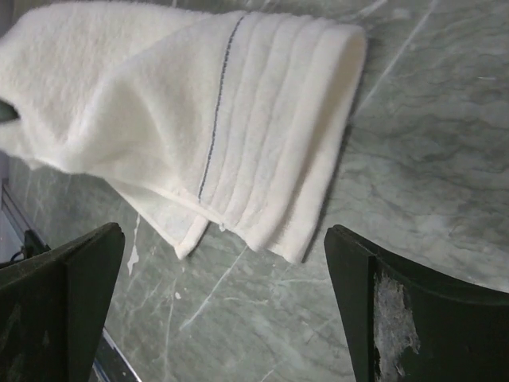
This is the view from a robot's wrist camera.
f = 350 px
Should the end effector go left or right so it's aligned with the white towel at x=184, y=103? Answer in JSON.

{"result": "left"}

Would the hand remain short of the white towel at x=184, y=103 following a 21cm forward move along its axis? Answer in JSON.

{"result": false}

